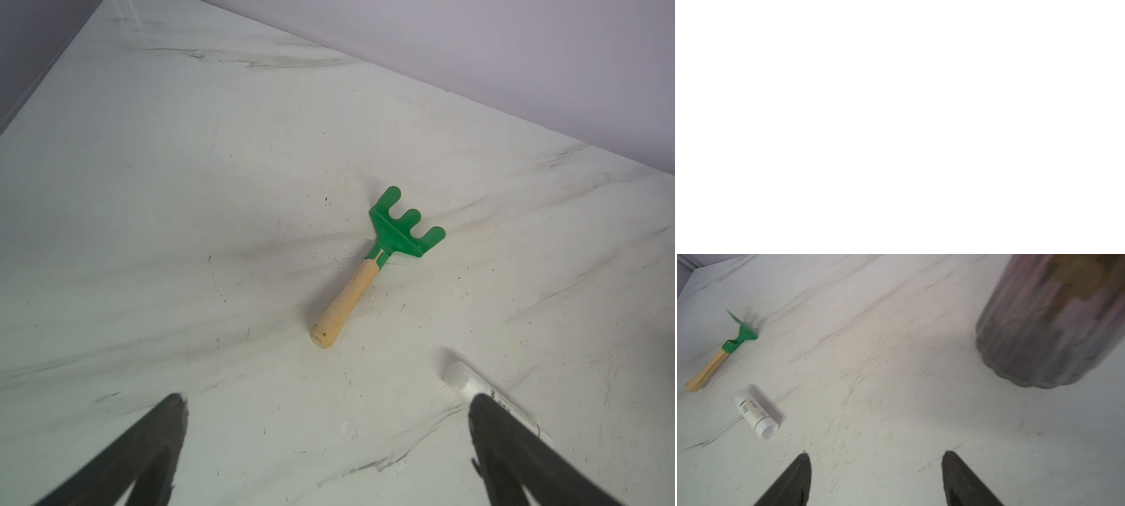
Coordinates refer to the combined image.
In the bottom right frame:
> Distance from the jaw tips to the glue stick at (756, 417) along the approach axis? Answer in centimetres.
15.3cm.
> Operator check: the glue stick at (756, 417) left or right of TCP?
Left.
